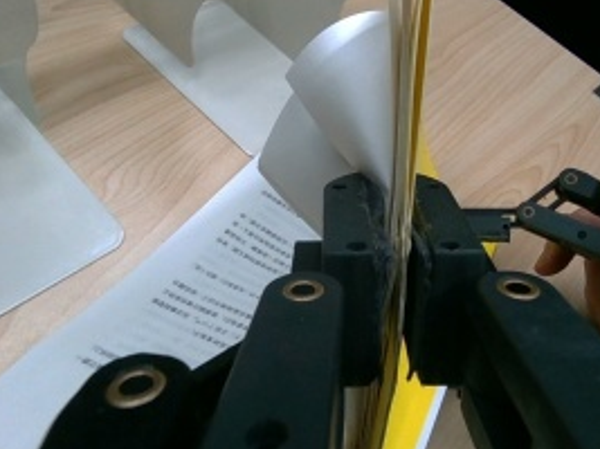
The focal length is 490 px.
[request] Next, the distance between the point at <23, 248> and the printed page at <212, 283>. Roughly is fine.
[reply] around 9 cm
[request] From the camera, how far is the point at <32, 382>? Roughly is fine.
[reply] around 21 cm
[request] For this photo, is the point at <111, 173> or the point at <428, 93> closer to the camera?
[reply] the point at <111, 173>
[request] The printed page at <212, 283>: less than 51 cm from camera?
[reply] yes
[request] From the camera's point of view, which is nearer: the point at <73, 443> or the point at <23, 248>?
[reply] the point at <73, 443>
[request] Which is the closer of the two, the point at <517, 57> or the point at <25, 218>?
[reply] the point at <25, 218>
